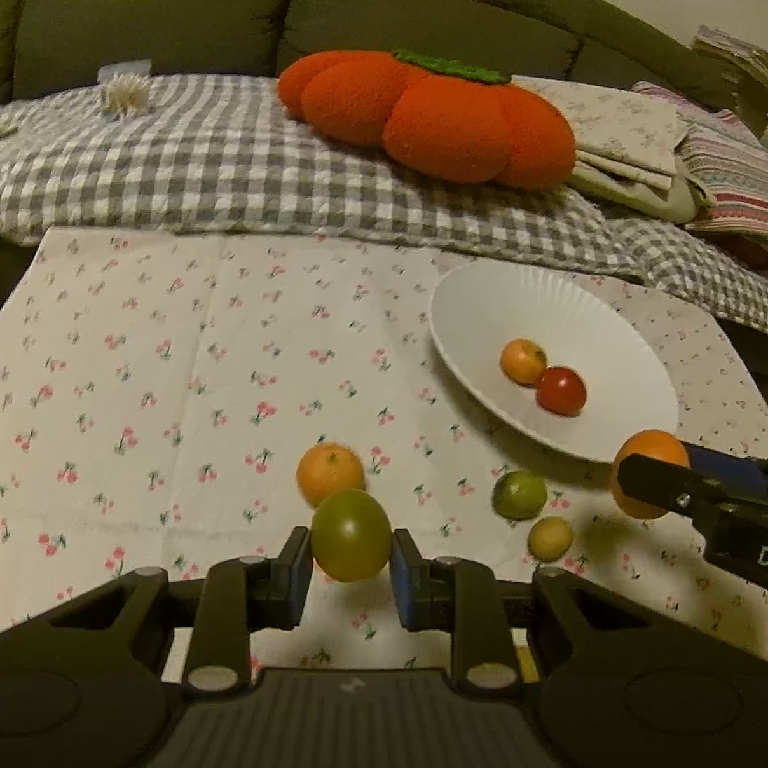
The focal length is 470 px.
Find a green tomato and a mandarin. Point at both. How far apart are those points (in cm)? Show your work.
Green tomato: pixel (351, 534), depth ≈ 14.0 cm
Mandarin: pixel (329, 470), depth ≈ 24.5 cm
Gap across the image ≈ 1.5 cm
Depth gap = 24.5 − 14.0 = 10.5 cm
Straight-line distance = √(gap across the image² + depth gap²) = √(1.5² + 10.5²) = 10.6 cm
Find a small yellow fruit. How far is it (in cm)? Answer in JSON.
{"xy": [548, 537], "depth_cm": 24.5}
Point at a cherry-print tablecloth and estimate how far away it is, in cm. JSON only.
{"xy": [134, 412], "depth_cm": 27.4}
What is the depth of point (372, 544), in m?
0.141
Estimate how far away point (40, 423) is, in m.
0.255
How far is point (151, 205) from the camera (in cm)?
38.2
